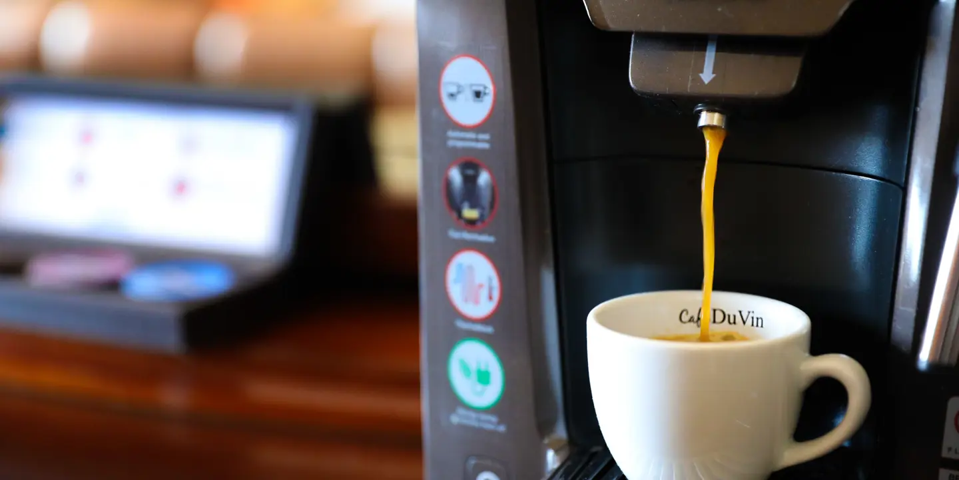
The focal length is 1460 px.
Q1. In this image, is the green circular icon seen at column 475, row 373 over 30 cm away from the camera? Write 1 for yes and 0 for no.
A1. 1

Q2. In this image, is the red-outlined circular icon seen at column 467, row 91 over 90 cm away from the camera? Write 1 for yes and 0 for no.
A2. 0

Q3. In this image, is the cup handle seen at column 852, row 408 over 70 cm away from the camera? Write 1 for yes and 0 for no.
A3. 0

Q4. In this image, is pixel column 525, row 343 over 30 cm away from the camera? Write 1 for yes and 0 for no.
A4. 1

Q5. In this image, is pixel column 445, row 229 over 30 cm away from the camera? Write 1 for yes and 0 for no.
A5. 1

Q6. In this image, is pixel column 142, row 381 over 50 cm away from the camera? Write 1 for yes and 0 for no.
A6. 1

